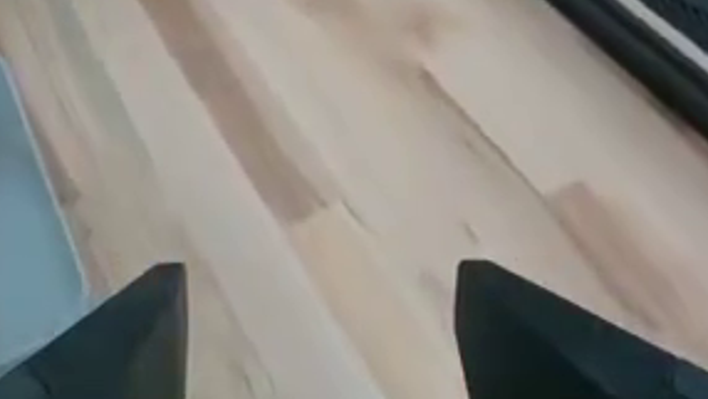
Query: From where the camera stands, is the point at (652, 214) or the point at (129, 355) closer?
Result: the point at (129, 355)
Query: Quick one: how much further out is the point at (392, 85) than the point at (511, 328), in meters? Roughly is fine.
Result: 0.41 m
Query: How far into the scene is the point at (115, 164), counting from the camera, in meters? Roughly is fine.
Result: 0.48 m
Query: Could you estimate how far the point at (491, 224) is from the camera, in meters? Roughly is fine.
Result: 0.44 m
